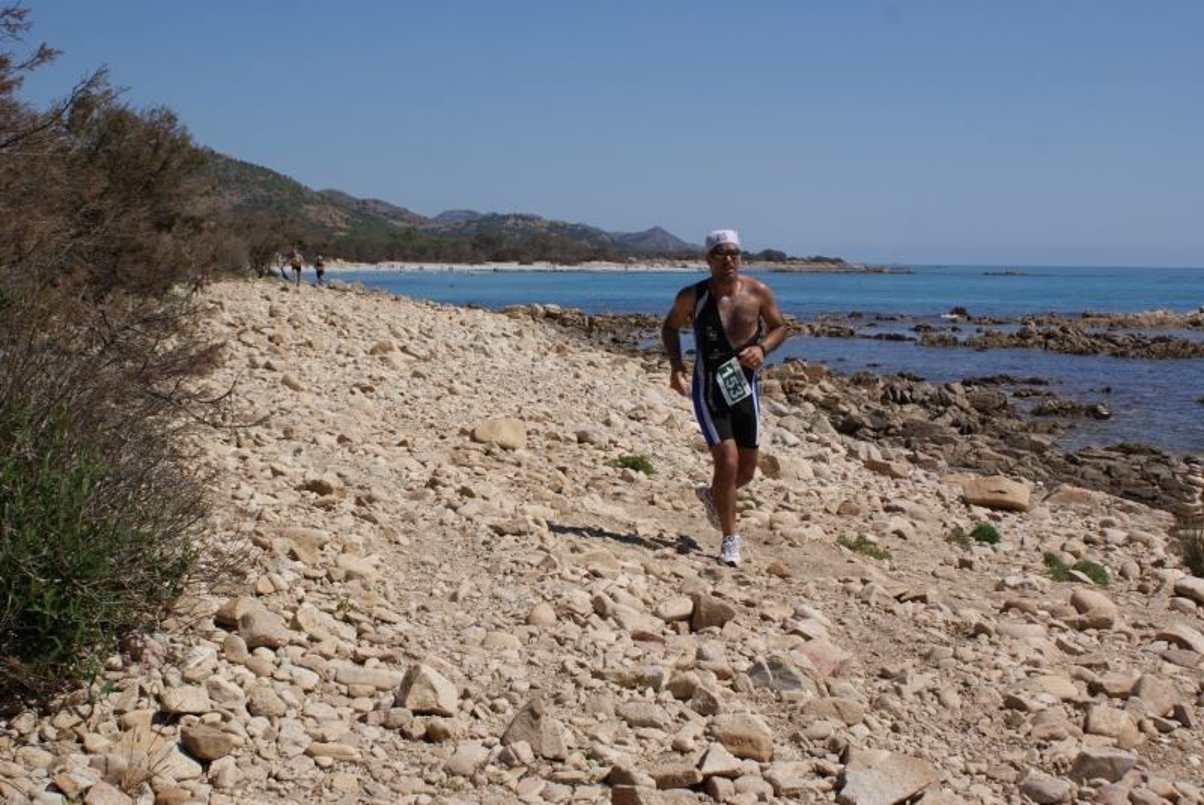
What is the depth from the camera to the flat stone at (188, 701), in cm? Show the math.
Opposite edges: (160, 700), (211, 701)
Physical size parallel to the image plane ≈ 17.8 cm
Size in pixels = sqrt((211 - 160)^2 + (701 - 700)^2) = 51 px
Focal length ≈ 1040 px
Depth = focal length * physical size / size in pixels = 1040 * 17.8 / 51 = 363.0 cm
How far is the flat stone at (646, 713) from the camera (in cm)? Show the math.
Opposite edges: (617, 712), (668, 716)
Physical size parallel to the image plane ≈ 20.2 cm
Size in pixels = sqrt((668 - 617)^2 + (716 - 712)^2) = 51 px
Depth = focal length * physical size / size in pixels = 1040 * 20.2 / 51 = 411.9 cm
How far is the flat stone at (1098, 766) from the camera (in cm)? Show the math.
Opposite edges: (1072, 763), (1134, 766)
Physical size parallel to the image plane ≈ 23.0 cm
Size in pixels = sqrt((1134 - 1072)^2 + (766 - 763)^2) = 62 px
Depth = focal length * physical size / size in pixels = 1040 * 23.0 / 62 = 385.8 cm
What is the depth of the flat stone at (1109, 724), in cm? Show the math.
Opposite edges: (1086, 713), (1140, 736)
Physical size parallel to the image plane ≈ 24.0 cm
Size in pixels = sqrt((1140 - 1086)^2 + (736 - 713)^2) = 59 px
Depth = focal length * physical size / size in pixels = 1040 * 24.0 / 59 = 423.1 cm
